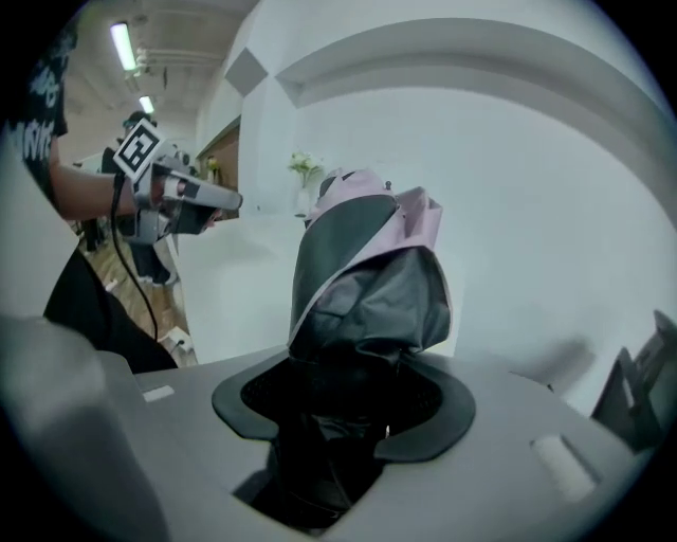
> For pixel (414, 156) and the umbrella at pixel (364, 276), whose distance to the camera is larger?
pixel (414, 156)
> Judging by depth only, is pixel (295, 361) nearer to the viewer than pixel (258, 134)?
Yes.
> Does the camera see pixel (217, 152) from a shorter distance than pixel (286, 190)?
No.
> Say the depth of pixel (379, 175). (Unit: cm)
50.8
> please estimate depth for pixel (487, 258)
(Unit: cm)
36.2
> How far would I have to move to get from pixel (286, 190) to the umbrella at pixel (364, 276) in a straight line? (Unit: cm)
88.9
